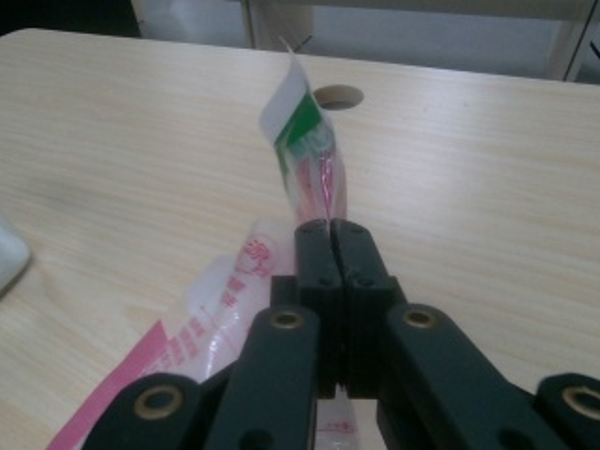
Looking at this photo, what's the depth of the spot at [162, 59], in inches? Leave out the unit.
18.9
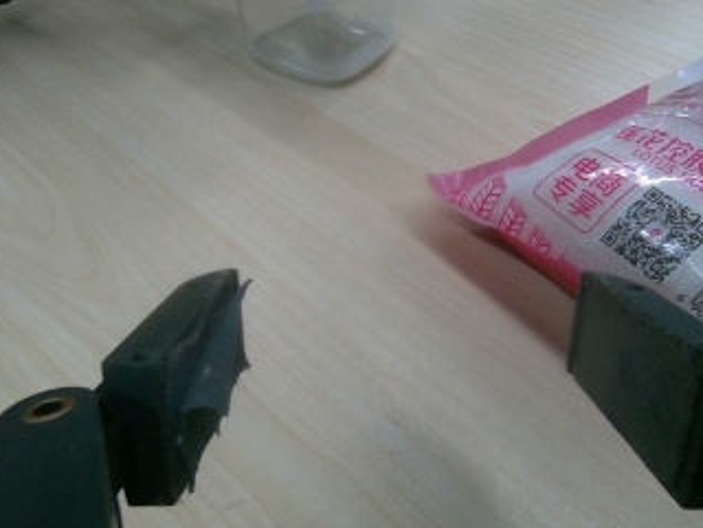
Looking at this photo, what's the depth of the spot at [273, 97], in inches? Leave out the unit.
9.5
